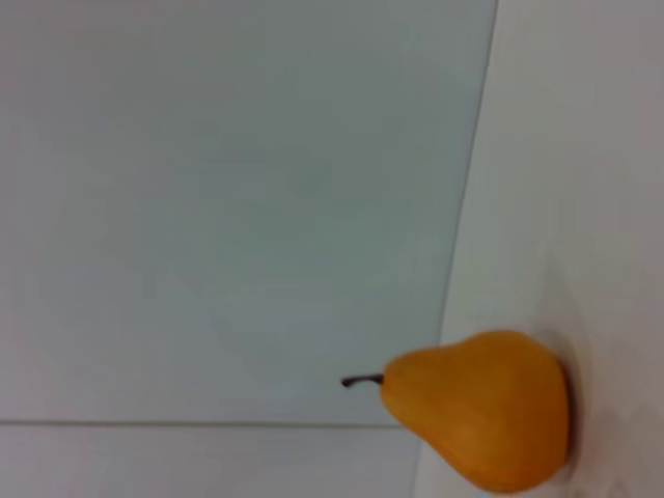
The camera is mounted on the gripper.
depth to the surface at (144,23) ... 40.2 centimetres
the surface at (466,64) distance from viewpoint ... 43.8 centimetres
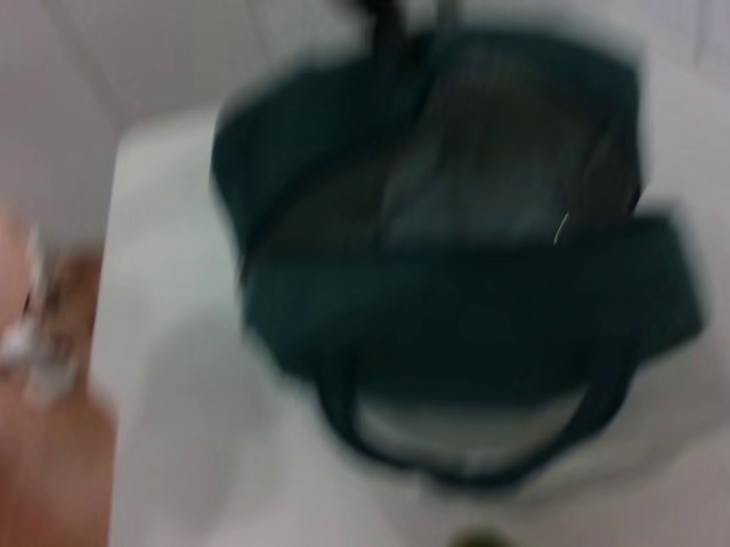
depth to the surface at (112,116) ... 134.8 centimetres
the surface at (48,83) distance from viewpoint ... 130.6 centimetres
